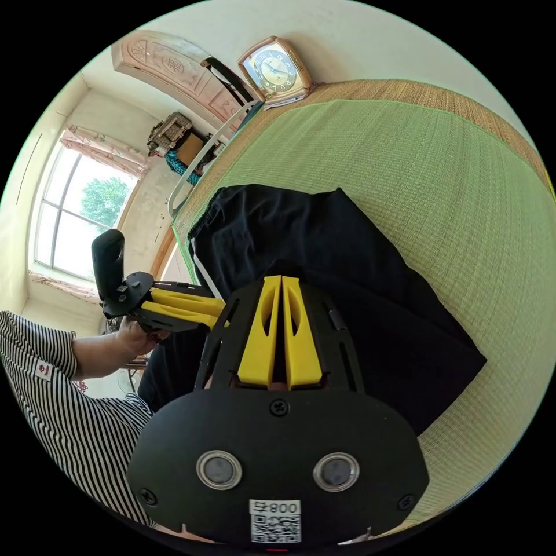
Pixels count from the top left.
Q1. How far does the spot at pixel (295, 140) lie from the point of view of this shot? Roughly is fine.
A1. 33 cm.

Q2. Now find how far the spot at pixel (425, 288) is from the spot at pixel (295, 140). Roughly is fine.
A2. 44 cm.

Q3. Give me the depth of the spot at pixel (182, 357). Roughly is fine.
A3. 28 cm.

Q4. Please tell me the depth of the spot at pixel (178, 265) as seen from the camera. Roughly is fine.
A4. 177 cm.

Q5. Need depth of the spot at pixel (183, 343) from the camera. Roughly is fine.
A5. 29 cm.

Q6. Tell me whether the spot at pixel (283, 207) is closer to the camera than the spot at pixel (425, 288).
A6. No.

